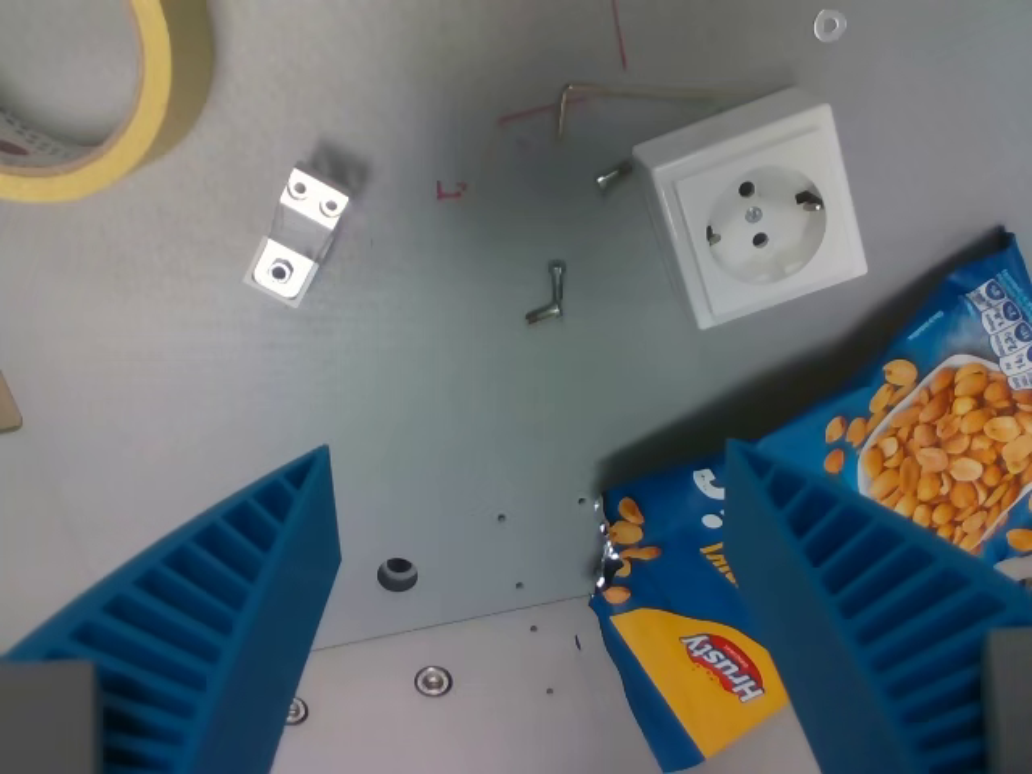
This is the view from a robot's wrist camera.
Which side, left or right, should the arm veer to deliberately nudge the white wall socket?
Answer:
Right
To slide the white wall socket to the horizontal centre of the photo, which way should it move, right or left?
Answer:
Left
